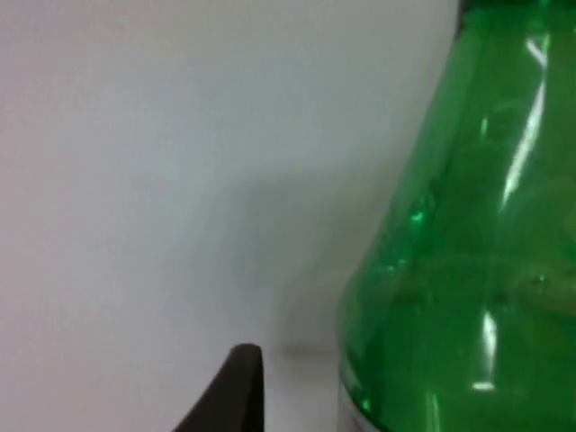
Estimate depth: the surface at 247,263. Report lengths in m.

0.129

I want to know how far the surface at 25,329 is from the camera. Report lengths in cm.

13.6

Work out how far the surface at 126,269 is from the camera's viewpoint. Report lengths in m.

0.130

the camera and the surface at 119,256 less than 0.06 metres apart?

No.

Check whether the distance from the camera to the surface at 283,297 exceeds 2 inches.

Yes.

